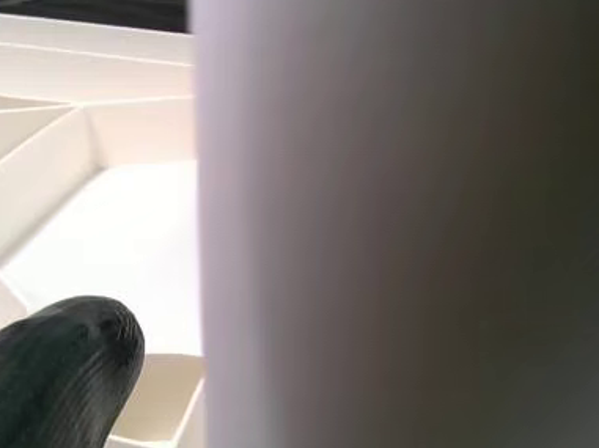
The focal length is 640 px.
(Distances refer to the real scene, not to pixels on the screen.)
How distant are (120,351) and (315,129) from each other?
4.2cm

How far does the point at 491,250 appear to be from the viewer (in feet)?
0.215

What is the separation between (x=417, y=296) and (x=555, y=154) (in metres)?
0.019

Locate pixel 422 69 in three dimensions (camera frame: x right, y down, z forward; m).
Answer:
(0.009, -0.012, 0.050)

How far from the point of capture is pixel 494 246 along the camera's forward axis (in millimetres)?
66

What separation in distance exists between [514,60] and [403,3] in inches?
0.40

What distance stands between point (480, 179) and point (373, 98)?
1.2 centimetres

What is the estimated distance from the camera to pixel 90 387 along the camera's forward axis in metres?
0.075

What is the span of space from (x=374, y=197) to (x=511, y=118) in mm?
13

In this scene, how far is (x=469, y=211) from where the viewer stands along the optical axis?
0.187 feet

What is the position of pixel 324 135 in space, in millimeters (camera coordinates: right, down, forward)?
(2, -8, 62)

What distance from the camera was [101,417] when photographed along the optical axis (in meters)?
0.079

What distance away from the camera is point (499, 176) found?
2.27 inches

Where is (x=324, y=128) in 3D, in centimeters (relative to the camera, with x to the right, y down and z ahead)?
(0.2, -0.9, 6.2)

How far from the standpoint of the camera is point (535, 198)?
2.80 inches

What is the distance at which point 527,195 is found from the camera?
0.070m

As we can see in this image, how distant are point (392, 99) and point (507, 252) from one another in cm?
2.8

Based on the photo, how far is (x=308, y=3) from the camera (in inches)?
2.49
